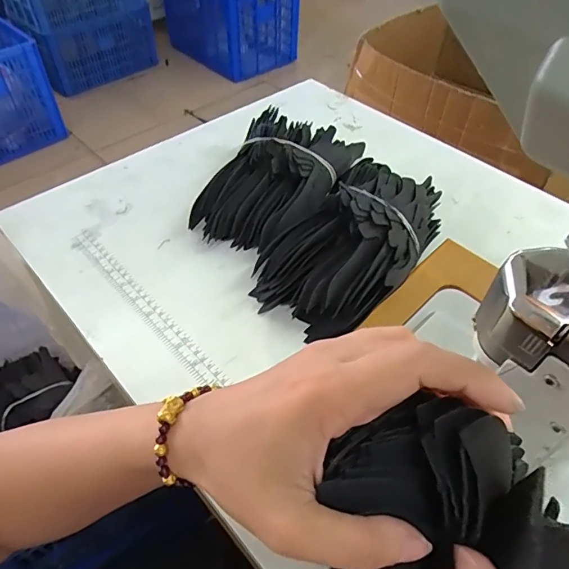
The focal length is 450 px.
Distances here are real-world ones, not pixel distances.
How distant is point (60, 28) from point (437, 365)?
8.465 ft

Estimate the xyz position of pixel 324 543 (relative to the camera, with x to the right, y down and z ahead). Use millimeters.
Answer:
(14, 92, 160)

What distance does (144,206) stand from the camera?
0.538 metres

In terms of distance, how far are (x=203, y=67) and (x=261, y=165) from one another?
226.3 cm

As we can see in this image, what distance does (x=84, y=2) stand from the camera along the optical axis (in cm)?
210.0

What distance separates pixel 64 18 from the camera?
2.071 meters

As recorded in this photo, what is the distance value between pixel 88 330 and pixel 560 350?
0.383 m

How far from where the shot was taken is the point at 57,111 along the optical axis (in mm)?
2206

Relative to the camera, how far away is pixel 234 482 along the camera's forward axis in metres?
0.171

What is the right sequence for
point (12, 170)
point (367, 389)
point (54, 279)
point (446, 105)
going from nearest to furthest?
point (367, 389) → point (54, 279) → point (446, 105) → point (12, 170)

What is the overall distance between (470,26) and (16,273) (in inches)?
19.38

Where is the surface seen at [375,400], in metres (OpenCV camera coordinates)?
(0.032, 0.041, 0.159)

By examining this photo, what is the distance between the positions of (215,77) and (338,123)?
1.966 metres

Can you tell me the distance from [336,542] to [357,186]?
0.335m

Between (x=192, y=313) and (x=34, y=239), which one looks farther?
(x=34, y=239)

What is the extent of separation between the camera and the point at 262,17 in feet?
7.469

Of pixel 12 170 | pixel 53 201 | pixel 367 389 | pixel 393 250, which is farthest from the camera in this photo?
pixel 12 170

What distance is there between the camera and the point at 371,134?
2.166ft

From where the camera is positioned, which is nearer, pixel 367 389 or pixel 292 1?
pixel 367 389

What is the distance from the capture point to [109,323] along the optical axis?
0.435 meters

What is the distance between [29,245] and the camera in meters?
0.493

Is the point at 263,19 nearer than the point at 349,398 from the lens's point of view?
No

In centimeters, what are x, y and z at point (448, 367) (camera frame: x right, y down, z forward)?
(5.5, 2.8, 15.2)
